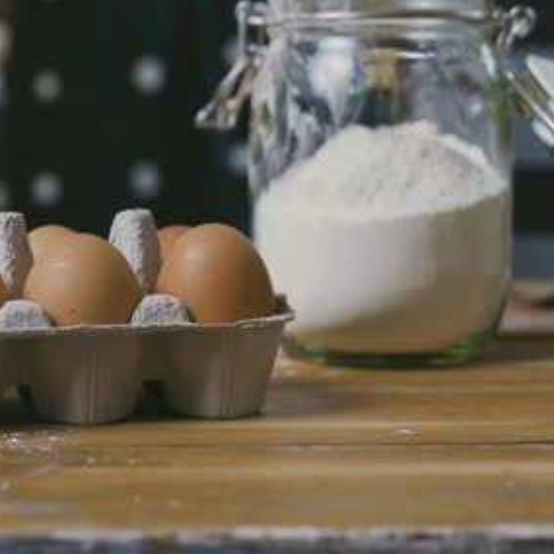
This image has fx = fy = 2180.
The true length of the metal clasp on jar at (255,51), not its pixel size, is 16.3 cm.
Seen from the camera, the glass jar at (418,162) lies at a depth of 96.0 cm.
